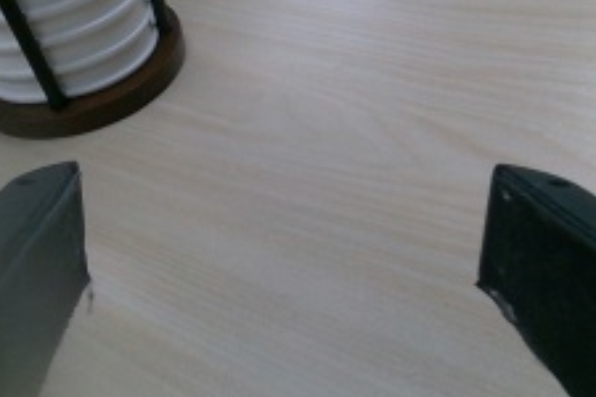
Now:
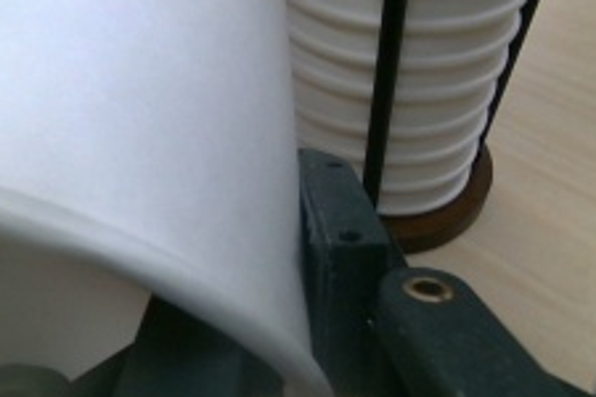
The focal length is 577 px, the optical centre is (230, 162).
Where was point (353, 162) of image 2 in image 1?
[14, 53]
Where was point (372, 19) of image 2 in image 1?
out of view
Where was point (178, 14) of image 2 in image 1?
out of view
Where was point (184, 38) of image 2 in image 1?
out of view
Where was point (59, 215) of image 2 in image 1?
out of view
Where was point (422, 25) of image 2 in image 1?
out of view
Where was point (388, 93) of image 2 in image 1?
out of view
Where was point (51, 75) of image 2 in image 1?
out of view
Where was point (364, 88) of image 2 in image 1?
out of view
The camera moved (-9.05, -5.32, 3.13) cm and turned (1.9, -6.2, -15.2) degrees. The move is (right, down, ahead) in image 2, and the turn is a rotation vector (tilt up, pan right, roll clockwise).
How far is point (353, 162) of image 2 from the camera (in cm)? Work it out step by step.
Match in image 1: (14, 53)
Lens distortion: small
With the camera's turn undone = (14, 53) rotated by (-1.9, 6.2, 15.2) degrees = (115, 33)
Shift in x = 115 - 353 = -238 px
Pixels from centre = 115 - 230 = -115 px
Depth = (focal length × move right - pixels from centre × move ahead) / shift = (577 × (-9.05) - (-115) × 3.13) / (-238) = (-5221.85 - (-359.95)) / (-238) = -4861.9 / (-238) = 20.4 cm
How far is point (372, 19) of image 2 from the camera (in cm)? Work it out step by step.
Match in image 1: out of view, so can't triangulate
Depth ≈ 16.9 cm
